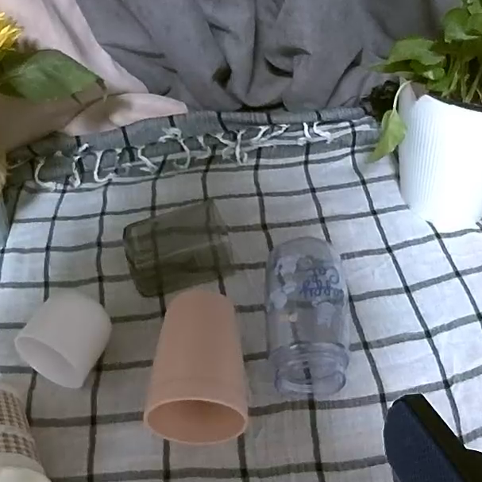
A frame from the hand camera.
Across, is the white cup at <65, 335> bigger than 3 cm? yes
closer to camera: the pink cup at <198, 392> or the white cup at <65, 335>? The pink cup is nearer.
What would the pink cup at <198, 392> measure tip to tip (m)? I'd put the pink cup at <198, 392> at 0.121 m.
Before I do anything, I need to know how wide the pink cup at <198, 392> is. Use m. The pink cup at <198, 392>: about 0.065 m.
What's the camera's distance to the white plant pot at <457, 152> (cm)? It's about 39.9 cm away.
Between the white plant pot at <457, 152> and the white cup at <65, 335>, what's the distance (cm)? approx 38.5 cm
